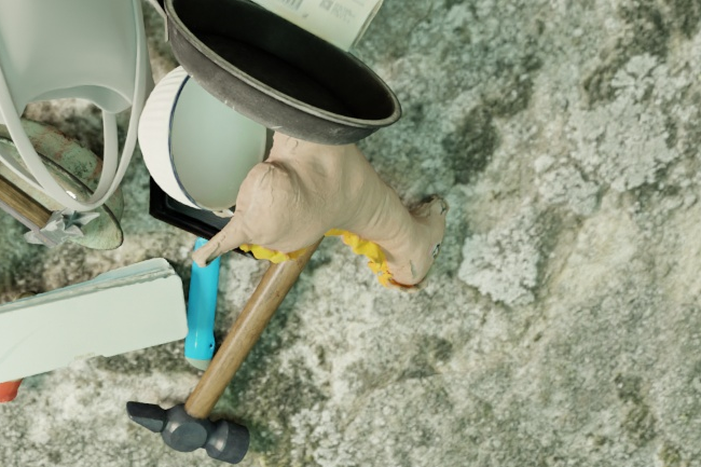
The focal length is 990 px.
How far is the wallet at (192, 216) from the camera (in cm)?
86.0
